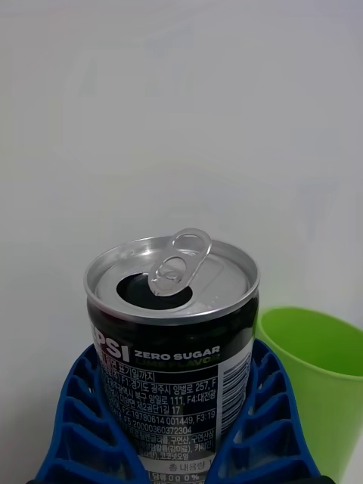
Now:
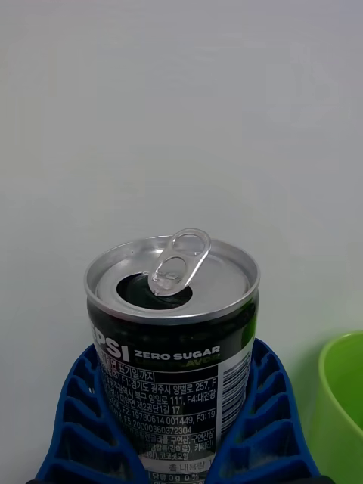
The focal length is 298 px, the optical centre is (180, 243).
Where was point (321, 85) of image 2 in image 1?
[270, 143]
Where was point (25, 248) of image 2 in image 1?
[107, 213]
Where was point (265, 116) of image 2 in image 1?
[241, 155]
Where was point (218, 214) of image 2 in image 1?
[211, 210]
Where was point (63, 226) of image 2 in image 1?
[130, 203]
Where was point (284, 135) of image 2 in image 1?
[250, 168]
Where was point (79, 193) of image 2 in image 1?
[142, 184]
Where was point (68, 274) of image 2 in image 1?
[125, 234]
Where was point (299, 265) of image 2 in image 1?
[250, 251]
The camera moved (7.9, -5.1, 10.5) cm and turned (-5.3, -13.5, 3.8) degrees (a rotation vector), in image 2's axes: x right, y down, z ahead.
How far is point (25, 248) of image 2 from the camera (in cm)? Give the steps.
Same point in image 1: (107, 213)
Lens distortion: small
Corrected for the turn = (107, 213) rotated by (5.3, 13.5, -3.8) degrees = (175, 189)
Parallax in x = 175 - 25 = 150 px
Pixels from centre = 175 - 180 = -5 px
Depth = (focal length * move right - pixels from centre * move ahead) / parallax = (298 * 7.9 - (-5) * 10.5) / 150 = (2354.2 - (-52.5)) / 150 = 2406.7 / 150 = 16.0 cm
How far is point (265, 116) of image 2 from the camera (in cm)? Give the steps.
Same point in image 1: (241, 155)
Lens distortion: small
Corrected for the turn = (241, 155) rotated by (5.3, 13.5, -3.8) degrees = (315, 109)
Parallax in x = 315 - 265 = 50 px
Pixels from centre = 315 - 180 = 135 px
Depth = (focal length * move right - pixels from centre * move ahead) / parallax = (298 * 7.9 - 135 * 10.5) / 50 = (2354.2 - 1417.5) / 50 = 936.7 / 50 = 18.7 cm
